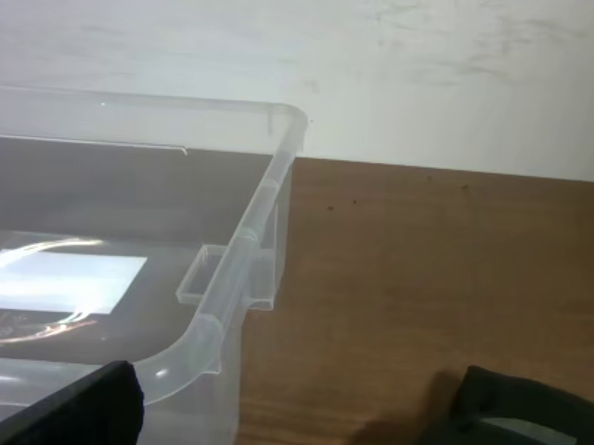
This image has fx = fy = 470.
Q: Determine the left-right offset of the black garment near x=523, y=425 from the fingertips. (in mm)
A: Probably 85 mm to the right.
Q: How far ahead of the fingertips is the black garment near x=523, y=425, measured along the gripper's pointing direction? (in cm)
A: Roughly 10.4 cm.
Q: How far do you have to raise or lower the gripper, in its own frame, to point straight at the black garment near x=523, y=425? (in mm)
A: Move the gripper 131 mm down.
